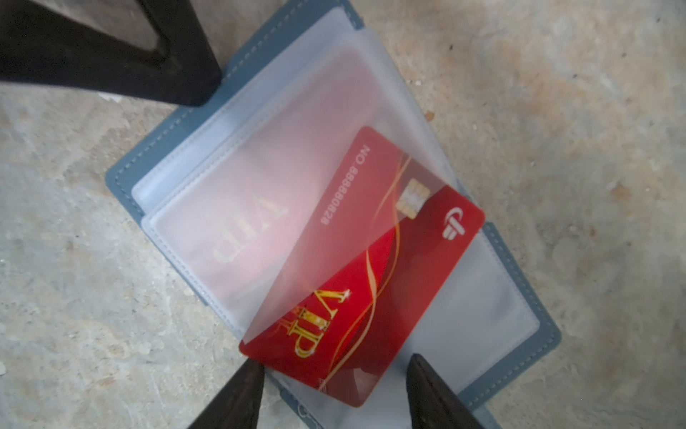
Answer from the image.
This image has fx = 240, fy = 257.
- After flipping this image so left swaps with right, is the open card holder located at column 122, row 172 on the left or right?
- right
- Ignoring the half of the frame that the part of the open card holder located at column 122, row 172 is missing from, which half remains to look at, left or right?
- left
